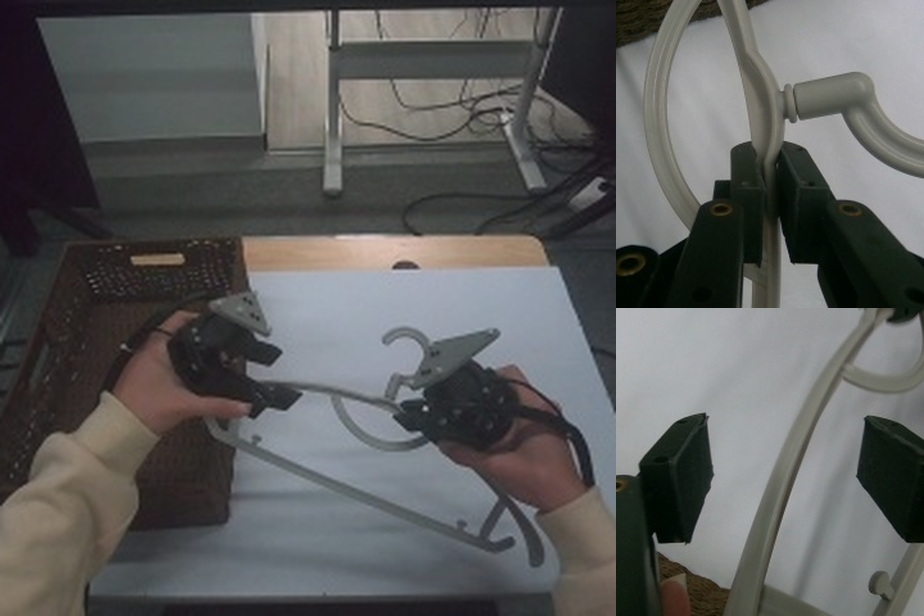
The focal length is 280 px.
I want to know how far the hook seen at column 918, row 145 is from the camera. [meters] Leave out the unit.
0.090
What depth does the camera see the spot at column 828, row 266 at in meters? Leave out the unit.
0.072
How far does the camera sit from the spot at column 778, row 67 in meters? Leave out the unit.
0.289
